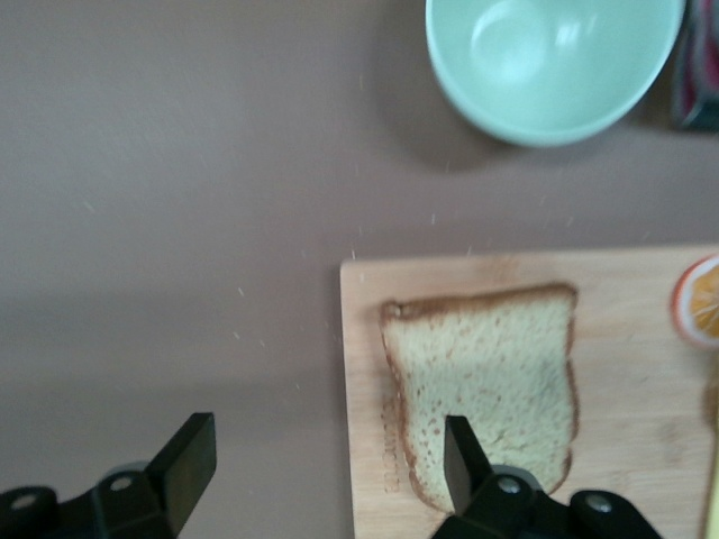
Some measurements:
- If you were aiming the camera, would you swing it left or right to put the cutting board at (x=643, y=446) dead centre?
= right
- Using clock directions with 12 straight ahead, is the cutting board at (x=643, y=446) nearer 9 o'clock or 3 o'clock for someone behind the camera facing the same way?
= 3 o'clock
